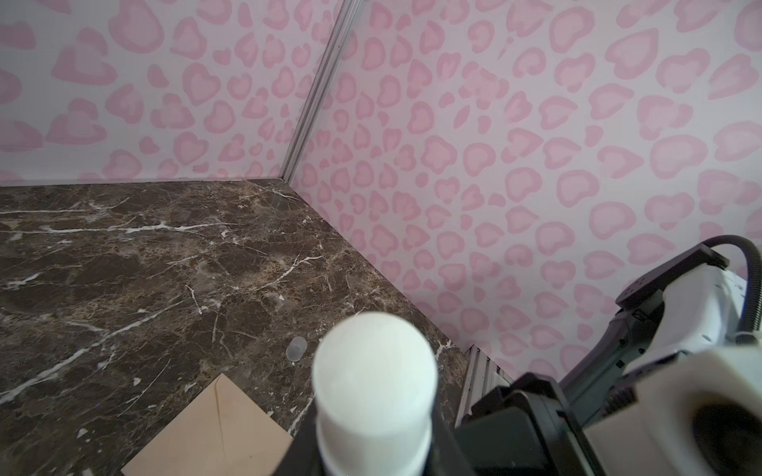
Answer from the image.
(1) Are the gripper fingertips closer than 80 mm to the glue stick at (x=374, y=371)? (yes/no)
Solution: yes
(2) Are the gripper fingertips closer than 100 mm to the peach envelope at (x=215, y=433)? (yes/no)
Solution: no
